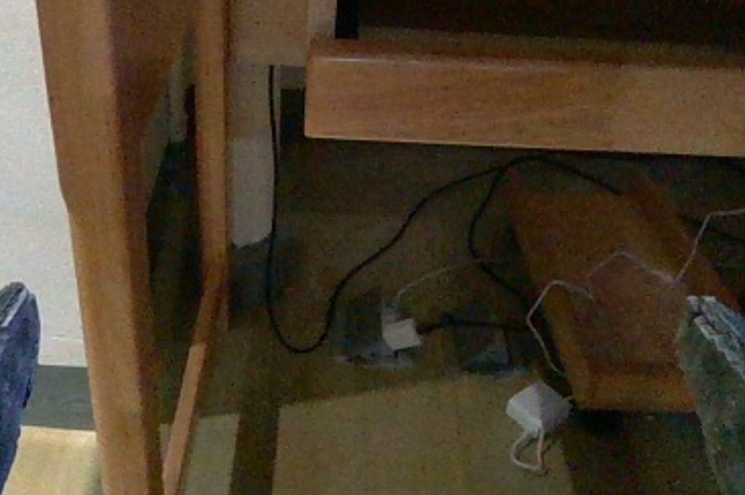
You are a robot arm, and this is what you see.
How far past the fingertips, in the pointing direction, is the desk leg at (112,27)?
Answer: About 28.5 cm along the axis.
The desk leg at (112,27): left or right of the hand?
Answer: Should be left.
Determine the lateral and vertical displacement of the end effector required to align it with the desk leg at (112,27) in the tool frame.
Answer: It's 9.0 cm left and 7.1 cm down in the gripper's frame.
